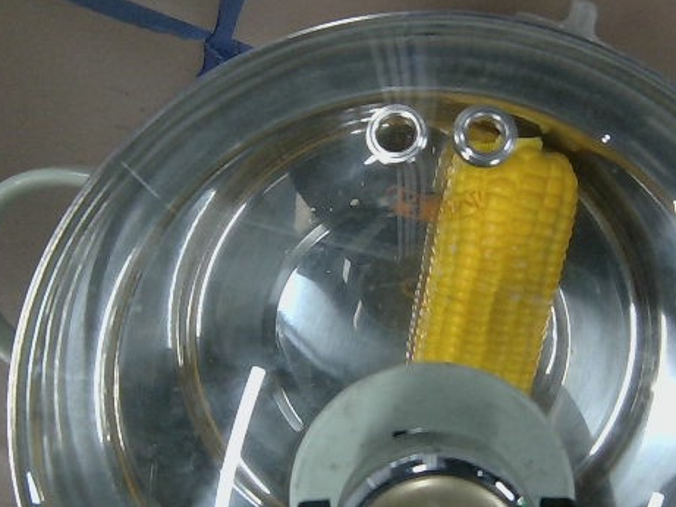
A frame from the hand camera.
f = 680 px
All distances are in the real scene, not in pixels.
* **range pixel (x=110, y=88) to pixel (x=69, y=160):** 0.04 m
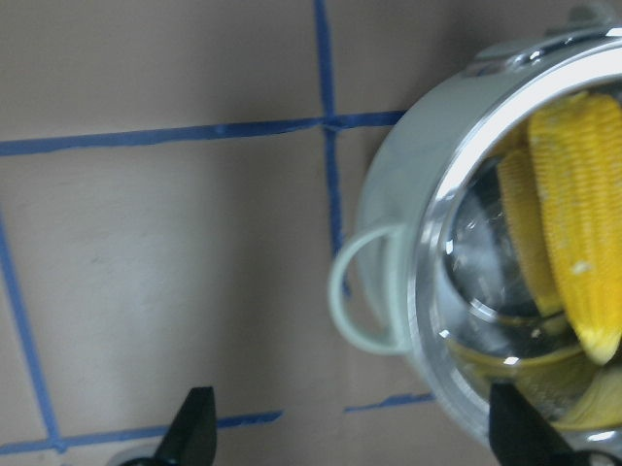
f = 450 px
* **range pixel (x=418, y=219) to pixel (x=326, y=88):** 0.15 m
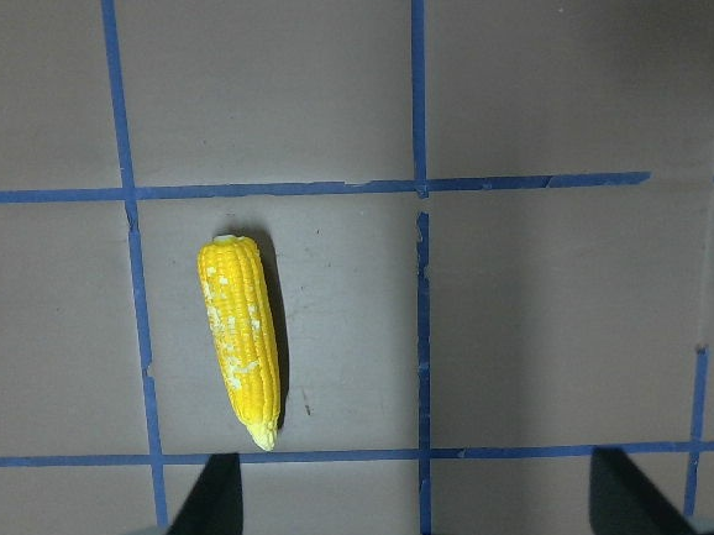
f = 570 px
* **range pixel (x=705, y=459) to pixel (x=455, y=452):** 0.22 m
